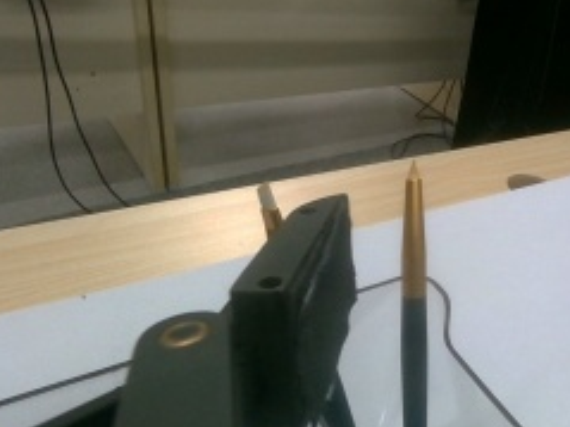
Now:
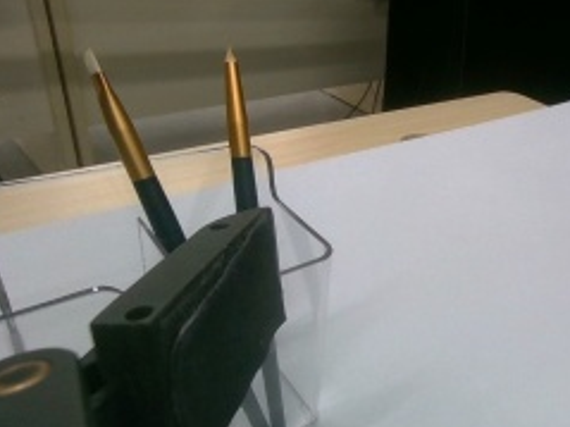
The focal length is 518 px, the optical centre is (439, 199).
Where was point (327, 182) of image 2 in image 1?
[441, 240]
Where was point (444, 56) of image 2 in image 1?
[528, 63]
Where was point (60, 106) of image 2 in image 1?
[151, 88]
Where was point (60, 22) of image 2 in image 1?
[158, 8]
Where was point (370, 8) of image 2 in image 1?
[453, 5]
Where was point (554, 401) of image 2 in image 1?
out of view
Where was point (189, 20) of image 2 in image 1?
[277, 10]
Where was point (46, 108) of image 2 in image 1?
[138, 90]
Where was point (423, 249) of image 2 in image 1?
[553, 342]
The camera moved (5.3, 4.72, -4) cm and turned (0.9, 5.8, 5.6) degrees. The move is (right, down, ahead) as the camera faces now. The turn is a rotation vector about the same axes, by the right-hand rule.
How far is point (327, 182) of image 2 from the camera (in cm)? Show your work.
Same point in image 1: (441, 240)
Lens distortion: small
Corrected for the turn = (441, 240) rotated by (-0.9, -5.8, -5.6) degrees = (393, 251)
Disparity in y = 251 − 182 = 69 px
Pixels from centre = 251 − 199 = 52 px
Depth = (focal length × move down − pixels from centre × move ahead) / disparity = (518 × 4.72 − 52 × (-4)) / 69 = (2444.96 − (-208)) / 69 = 2652.96 / 69 = 38.4 cm
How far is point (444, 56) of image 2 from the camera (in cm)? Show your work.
Same point in image 1: (528, 63)
Lens distortion: small
Corrected for the turn = (528, 63) rotated by (-0.9, -5.8, -5.6) degrees = (462, 68)
Disparity in x = 462 − 444 = 18 px
Pixels from centre = 462 − 439 = 23 px
Depth = (focal length × move right − pixels from centre × move ahead) / disparity = (518 × 5.3 − 23 × (-4)) / 18 = (2745.4 − (-92)) / 18 = 2837.4 / 18 = 157.6 cm
